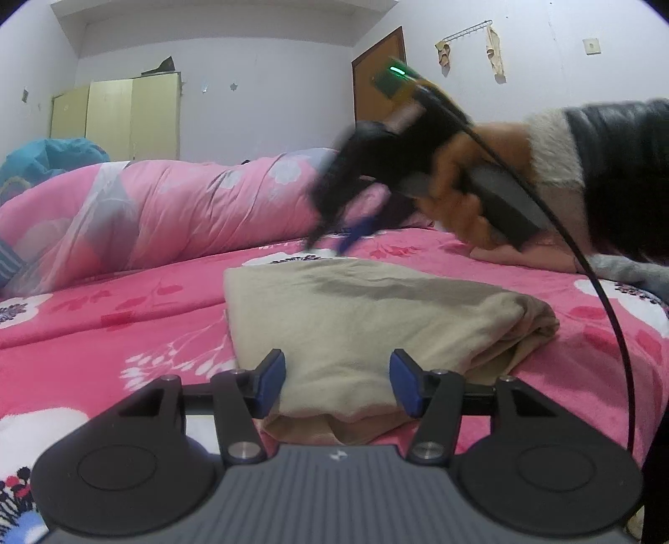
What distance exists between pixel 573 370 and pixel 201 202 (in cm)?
70.1

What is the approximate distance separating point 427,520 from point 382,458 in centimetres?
2.0

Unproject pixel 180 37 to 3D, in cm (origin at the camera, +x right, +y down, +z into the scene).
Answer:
(-139.8, -221.8, 186.5)

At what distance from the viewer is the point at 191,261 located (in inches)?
24.64

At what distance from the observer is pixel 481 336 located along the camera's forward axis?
163 mm

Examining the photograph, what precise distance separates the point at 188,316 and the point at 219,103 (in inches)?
103.94

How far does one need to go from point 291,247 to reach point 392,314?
0.55 m

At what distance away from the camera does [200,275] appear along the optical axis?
51.7 cm

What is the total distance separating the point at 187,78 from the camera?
6.727ft

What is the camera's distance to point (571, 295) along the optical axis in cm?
31.9

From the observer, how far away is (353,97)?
2668 mm

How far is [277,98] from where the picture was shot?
242.6 cm

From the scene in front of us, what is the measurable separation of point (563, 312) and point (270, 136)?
8.994 ft

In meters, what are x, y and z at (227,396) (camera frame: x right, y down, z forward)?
(-0.031, 0.032, 0.083)

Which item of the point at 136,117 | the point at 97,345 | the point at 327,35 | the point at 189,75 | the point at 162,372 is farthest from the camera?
the point at 327,35

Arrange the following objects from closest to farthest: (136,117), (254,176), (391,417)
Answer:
(391,417) → (254,176) → (136,117)

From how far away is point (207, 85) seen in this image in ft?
7.04

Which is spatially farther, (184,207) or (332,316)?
(184,207)

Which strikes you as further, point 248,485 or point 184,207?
point 184,207

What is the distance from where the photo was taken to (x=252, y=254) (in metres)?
0.65

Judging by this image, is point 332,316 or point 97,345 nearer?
point 332,316

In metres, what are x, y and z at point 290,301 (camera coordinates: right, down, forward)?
(-0.032, 0.011, 0.216)

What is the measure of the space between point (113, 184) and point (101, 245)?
136 millimetres
